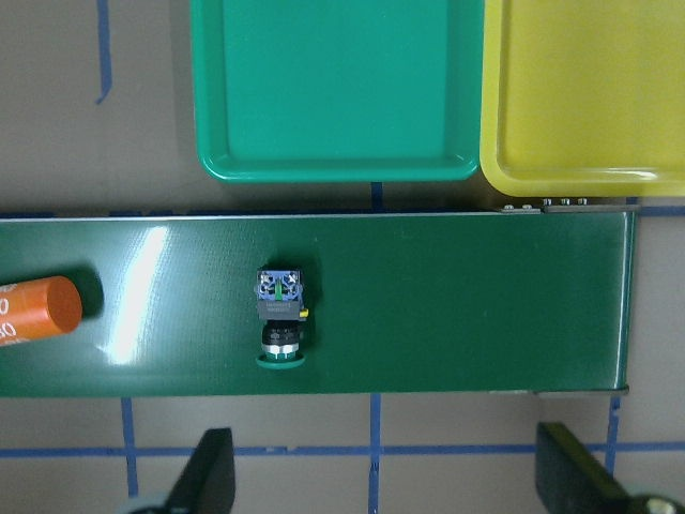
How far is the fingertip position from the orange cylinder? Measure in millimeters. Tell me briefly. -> 329 millimeters, roughly.
